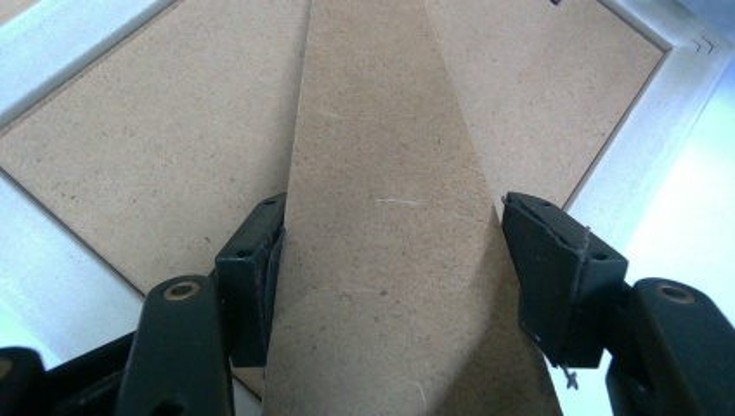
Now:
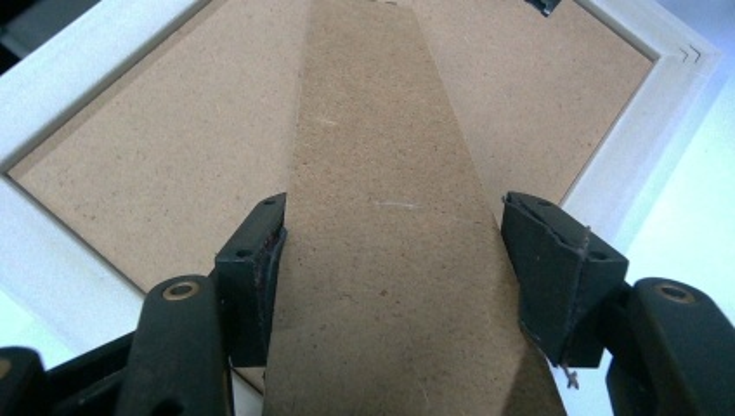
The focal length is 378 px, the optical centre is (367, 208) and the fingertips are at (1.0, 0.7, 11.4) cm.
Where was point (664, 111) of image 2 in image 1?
[679, 101]
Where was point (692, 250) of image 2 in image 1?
[697, 251]
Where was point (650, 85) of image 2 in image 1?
[664, 75]
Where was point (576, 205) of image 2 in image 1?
[591, 195]
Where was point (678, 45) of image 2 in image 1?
[690, 37]
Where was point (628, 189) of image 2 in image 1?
[645, 180]
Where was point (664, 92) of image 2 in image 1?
[678, 82]
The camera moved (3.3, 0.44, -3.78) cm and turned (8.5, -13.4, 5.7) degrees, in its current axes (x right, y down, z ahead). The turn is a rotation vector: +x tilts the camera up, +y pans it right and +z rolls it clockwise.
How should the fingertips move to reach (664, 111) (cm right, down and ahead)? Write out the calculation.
Same point in image 1: (679, 101)
Lens distortion: small
Without the rotation = (679, 101) rotated by (-8.5, 13.4, -5.7) degrees = (833, 98)
Disparity in x = 833 − 664 = 169 px
Pixels from centre = 833 − 367 = 466 px
Depth = (focal length × move right − pixels from centre × move ahead) / disparity = (378 × 3.3 − 466 × (-3.78)) / 169 = (1247.4 − (-1761.48)) / 169 = 3008.88 / 169 = 17.8 cm
Right of the camera ≈ 14.2 cm
Down from the camera ≈ -4.6 cm
Offset = (right, down, depth) − fingertips = (14.2, -4.6, 17.8) − (1.0, 0.7, 11.4) = (13.2, -5.3, 6.4) cm
Between the fingers? no
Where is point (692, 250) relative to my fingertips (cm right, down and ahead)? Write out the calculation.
Same point in image 1: (697, 251)
Lens distortion: small
Without the rotation = (697, 251) rotated by (-8.5, 13.4, -5.7) degrees = (918, 282)
Disparity in x = 918 − 692 = 226 px
Pixels from centre = 918 − 367 = 551 px
Depth = (focal length × move right − pixels from centre × move ahead) / disparity = (378 × 3.3 − 551 × (-3.78)) / 226 = (1247.4 − (-2082.78)) / 226 = 3330.18 / 226 = 14.7 cm
Right of the camera ≈ 12.8 cm
Down from the camera ≈ 1.7 cm
Offset = (right, down, depth) − fingertips = (12.8, 1.7, 14.7) − (1.0, 0.7, 11.4) = (11.8, 1.0, 3.3) cm
Between the fingers? no
